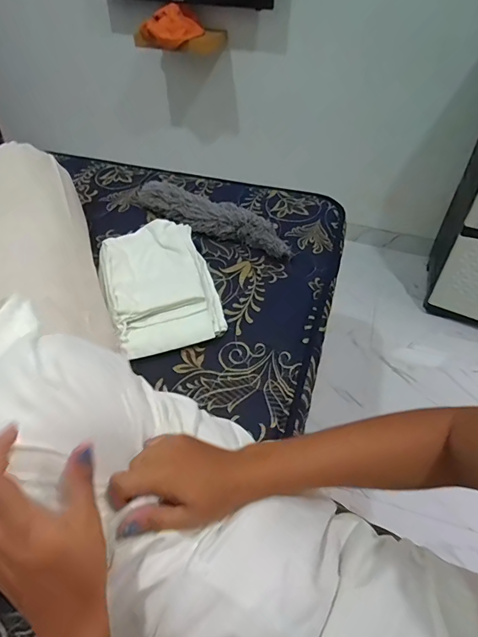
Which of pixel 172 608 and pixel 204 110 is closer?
pixel 172 608

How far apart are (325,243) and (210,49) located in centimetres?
97.2

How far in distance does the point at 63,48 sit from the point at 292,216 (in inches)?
55.06

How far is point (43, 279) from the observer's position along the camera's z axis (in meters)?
0.602

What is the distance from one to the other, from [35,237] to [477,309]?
4.634ft

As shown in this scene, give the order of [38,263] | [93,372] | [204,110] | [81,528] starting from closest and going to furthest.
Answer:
[81,528] → [93,372] → [38,263] → [204,110]

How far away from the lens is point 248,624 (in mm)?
299

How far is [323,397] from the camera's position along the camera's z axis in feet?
4.132

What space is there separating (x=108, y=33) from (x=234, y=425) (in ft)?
5.576

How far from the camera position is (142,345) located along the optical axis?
2.231 feet

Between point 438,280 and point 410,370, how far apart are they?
35.4 cm

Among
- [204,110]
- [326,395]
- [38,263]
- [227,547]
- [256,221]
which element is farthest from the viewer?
[204,110]

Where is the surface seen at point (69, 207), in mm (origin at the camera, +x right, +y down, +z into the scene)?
(-341, -224, 796)

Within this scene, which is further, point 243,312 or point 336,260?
point 336,260

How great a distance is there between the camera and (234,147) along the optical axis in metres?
1.802

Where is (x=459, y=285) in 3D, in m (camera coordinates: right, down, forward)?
(0.775, -0.117, 1.396)

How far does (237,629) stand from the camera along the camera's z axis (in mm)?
298

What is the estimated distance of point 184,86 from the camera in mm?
1552

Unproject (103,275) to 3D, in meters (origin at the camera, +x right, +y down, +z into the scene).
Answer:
(-0.267, -0.084, 0.780)

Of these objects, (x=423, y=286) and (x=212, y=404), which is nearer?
(x=212, y=404)

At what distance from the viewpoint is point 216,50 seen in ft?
4.616

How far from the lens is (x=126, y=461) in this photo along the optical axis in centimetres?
38.3

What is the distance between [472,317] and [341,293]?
0.472 m
